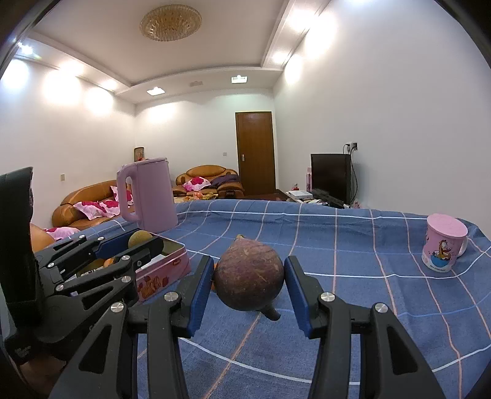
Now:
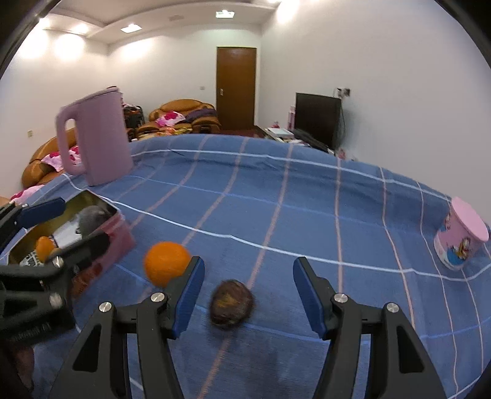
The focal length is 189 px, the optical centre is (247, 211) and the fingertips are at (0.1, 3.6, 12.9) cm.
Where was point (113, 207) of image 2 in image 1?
[178, 243]
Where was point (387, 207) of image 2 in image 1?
[377, 238]
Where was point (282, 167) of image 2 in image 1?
[295, 220]
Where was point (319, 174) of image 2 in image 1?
[321, 222]
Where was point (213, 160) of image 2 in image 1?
[244, 219]
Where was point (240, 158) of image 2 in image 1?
[265, 216]
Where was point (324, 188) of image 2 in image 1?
[325, 232]
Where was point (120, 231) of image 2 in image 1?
[184, 258]
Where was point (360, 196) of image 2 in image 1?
[354, 234]
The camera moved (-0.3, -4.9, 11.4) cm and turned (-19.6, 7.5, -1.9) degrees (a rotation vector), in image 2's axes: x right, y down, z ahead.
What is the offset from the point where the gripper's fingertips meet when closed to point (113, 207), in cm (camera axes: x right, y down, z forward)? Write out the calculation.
Match in image 1: (178, 243)
Lens distortion: too large to triangulate
Depth ~ 18.4 cm
Right of the camera ~ -16.1 cm
Down from the camera ~ -0.5 cm
From the fingertips = (right, down, depth) - fingertips = (-16.1, -0.5, 18.4) - (0.1, 3.6, 12.9) = (-16.2, -4.1, 5.5) cm
Between the fingers? no
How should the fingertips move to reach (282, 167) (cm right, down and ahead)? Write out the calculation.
Match in image 1: (295, 220)
Lens distortion: too large to triangulate
Depth ~ 31.1 cm
Right of the camera ~ 5.9 cm
Down from the camera ~ -7.5 cm
From the fingertips = (right, down, depth) - fingertips = (5.9, -7.5, 31.1) - (0.1, 3.6, 12.9) = (5.8, -11.1, 18.2) cm
Between the fingers? no
